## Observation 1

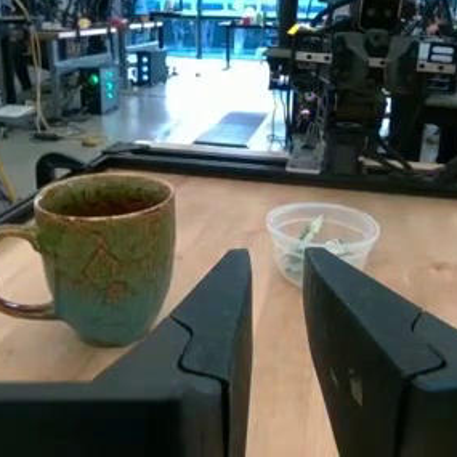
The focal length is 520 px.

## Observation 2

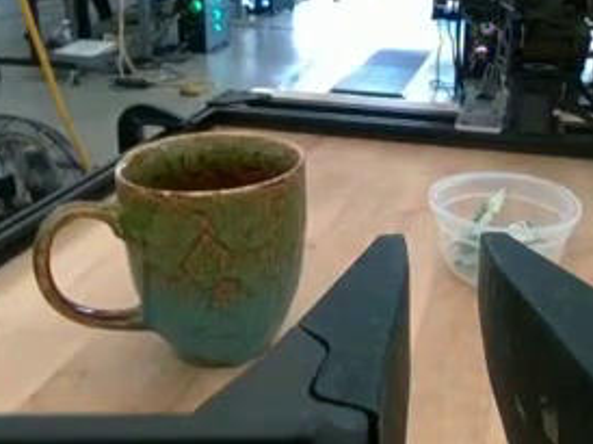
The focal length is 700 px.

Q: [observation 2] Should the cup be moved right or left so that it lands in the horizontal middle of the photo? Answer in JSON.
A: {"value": "right"}
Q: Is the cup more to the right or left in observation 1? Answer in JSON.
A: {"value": "left"}
